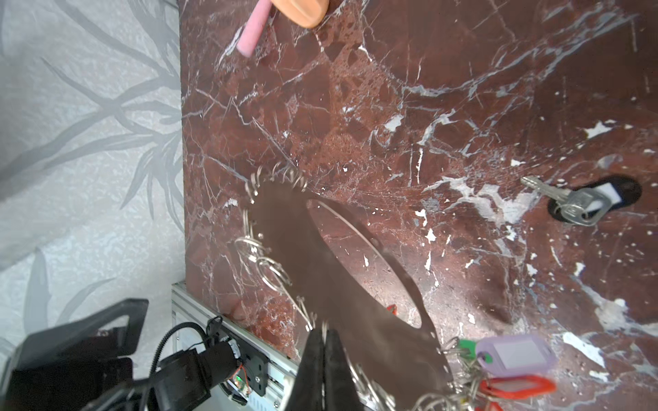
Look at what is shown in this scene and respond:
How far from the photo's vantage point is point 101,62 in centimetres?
52.3

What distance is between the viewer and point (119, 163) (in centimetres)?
56.0

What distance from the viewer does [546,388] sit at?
187 millimetres

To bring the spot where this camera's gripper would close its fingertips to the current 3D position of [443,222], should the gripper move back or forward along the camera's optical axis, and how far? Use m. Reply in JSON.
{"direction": "forward", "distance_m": 0.144}

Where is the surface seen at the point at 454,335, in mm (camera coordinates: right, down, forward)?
(138, 123, 237)

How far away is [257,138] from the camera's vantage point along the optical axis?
1.342ft

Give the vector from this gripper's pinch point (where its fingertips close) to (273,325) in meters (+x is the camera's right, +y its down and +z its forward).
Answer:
(-0.081, 0.144, 0.314)

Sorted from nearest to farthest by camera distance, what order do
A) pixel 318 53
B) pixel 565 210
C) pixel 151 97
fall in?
pixel 565 210 → pixel 318 53 → pixel 151 97

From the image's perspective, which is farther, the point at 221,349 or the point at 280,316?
the point at 221,349

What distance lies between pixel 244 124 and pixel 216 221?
20.7 cm

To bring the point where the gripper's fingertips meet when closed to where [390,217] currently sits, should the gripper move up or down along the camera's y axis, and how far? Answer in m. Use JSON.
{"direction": "up", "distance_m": 0.039}

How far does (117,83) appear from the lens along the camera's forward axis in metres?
0.546

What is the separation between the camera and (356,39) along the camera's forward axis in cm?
28.6

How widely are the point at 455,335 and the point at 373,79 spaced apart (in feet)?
0.913

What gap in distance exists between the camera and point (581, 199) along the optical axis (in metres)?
0.177

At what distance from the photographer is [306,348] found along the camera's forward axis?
8.0 centimetres

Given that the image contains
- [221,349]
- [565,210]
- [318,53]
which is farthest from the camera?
[221,349]

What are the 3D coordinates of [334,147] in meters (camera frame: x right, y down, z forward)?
(0.019, -0.075, 0.313)

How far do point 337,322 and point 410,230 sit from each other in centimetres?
18.0

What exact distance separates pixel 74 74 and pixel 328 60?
0.568m

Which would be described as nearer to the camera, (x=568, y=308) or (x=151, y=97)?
(x=568, y=308)

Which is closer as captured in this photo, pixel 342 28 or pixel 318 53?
pixel 342 28

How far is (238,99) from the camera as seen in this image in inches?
17.26

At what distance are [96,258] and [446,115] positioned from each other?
747 mm

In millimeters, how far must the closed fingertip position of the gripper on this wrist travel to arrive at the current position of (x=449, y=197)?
200

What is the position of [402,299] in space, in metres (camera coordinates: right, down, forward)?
(0.095, 0.100, 0.267)

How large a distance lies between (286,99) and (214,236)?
322mm
